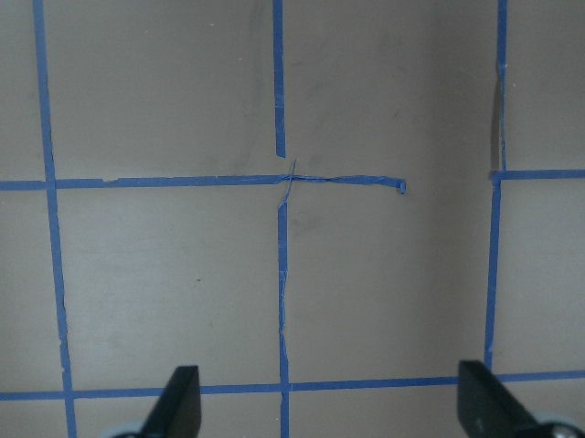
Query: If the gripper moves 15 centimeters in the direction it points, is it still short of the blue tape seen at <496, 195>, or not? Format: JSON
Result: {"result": true}
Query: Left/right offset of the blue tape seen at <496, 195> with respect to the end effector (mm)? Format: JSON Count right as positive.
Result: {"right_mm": 209}
